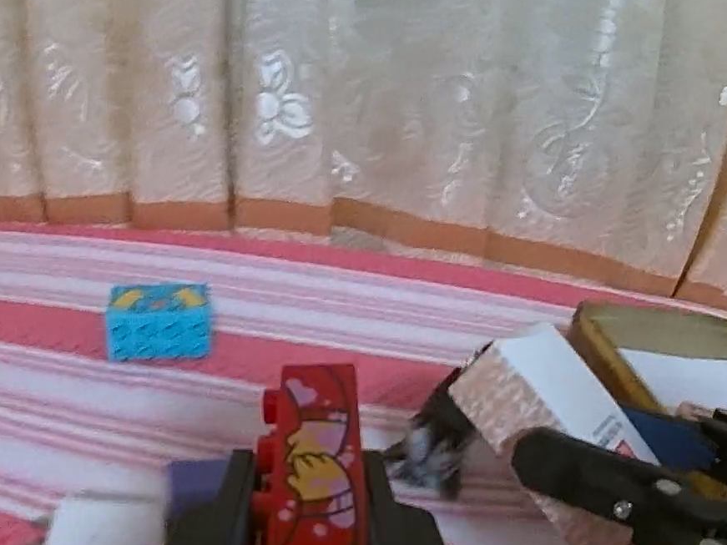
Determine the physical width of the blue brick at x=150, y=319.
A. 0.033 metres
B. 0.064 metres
B
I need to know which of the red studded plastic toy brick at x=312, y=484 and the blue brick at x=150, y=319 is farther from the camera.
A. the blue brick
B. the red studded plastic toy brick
A
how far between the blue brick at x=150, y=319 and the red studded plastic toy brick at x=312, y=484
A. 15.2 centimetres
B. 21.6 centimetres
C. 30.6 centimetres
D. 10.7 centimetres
B
